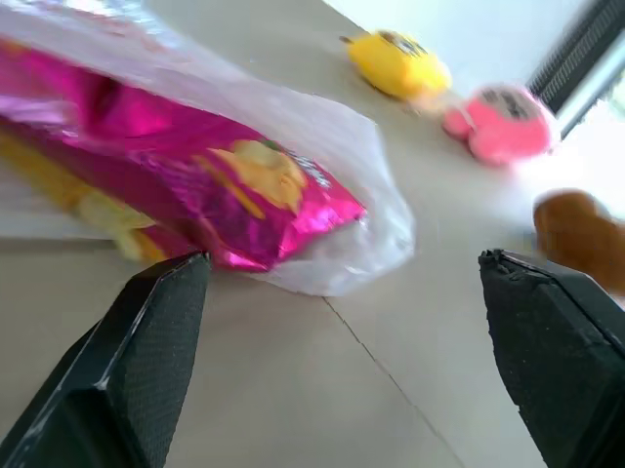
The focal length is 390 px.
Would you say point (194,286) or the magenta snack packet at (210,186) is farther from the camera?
magenta snack packet at (210,186)

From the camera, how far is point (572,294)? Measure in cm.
6.8

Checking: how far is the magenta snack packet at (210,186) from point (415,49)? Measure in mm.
324

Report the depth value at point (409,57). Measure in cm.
36.5

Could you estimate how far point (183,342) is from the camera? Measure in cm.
8.1

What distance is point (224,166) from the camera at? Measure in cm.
13.6

